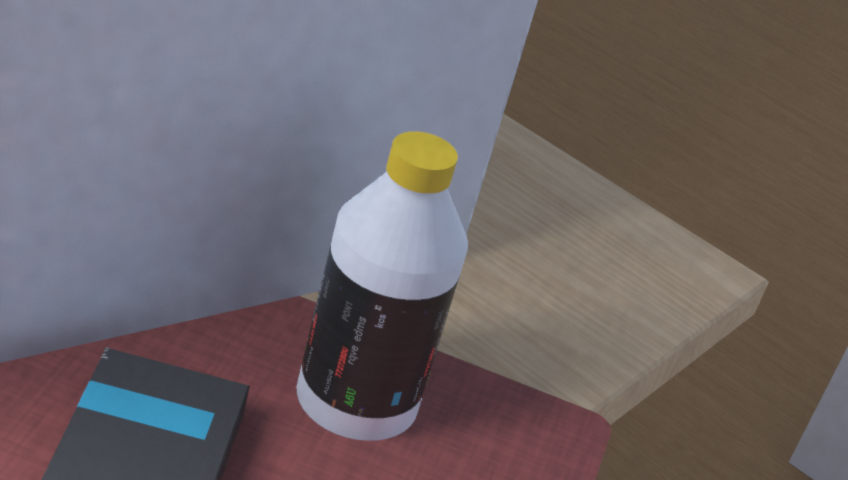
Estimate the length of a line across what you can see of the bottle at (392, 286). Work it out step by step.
Actual span ≈ 6.0 cm
Edges: (325, 269), (451, 301)
Apparent span = sqrt((451 - 325)^2 + (301 - 269)^2) = 130 px
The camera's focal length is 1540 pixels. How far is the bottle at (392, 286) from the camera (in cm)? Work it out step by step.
Distance from the camera = focal length * actual span / apparent span = 1540 * 6.0 / 130 = 71.1 cm
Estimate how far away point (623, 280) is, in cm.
91.0
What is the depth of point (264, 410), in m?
0.75
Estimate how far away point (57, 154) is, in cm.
67.9
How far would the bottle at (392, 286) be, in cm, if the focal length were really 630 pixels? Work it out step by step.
Distance from the camera = focal length * actual span / apparent span = 630 * 6.0 / 130 = 29.1 cm
